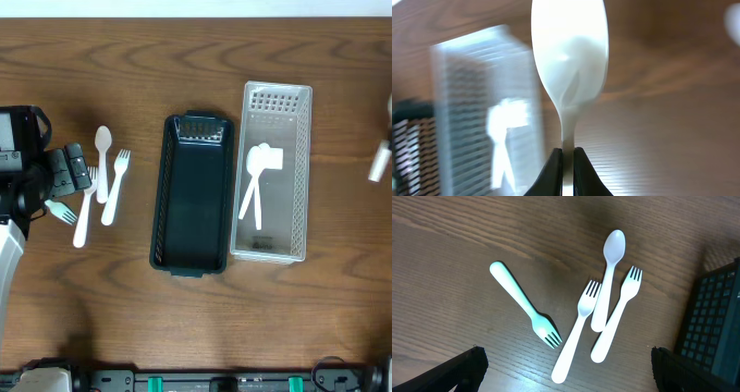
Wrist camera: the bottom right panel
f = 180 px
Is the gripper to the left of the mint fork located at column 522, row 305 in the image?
No.
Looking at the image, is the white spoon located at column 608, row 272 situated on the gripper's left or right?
Right.
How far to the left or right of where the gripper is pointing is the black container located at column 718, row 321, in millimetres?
182 mm right.
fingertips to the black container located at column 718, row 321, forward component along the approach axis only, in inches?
4.1 in.
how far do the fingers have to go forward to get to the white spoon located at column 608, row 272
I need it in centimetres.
19.2 cm.
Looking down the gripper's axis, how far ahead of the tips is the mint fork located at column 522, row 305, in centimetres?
16.2 cm.
